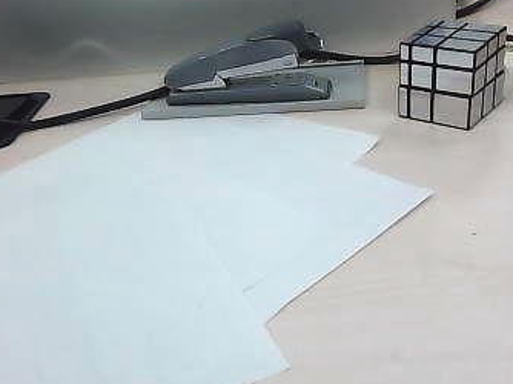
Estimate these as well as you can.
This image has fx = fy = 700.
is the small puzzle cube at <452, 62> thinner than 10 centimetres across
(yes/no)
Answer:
yes
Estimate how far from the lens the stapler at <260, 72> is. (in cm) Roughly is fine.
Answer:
56 centimetres
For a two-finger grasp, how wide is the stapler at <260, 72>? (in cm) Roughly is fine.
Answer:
6 centimetres
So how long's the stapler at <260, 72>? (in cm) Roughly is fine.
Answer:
17 centimetres
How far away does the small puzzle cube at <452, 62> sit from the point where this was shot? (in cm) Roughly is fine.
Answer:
48 centimetres
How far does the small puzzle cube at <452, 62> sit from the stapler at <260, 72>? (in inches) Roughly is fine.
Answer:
6 inches
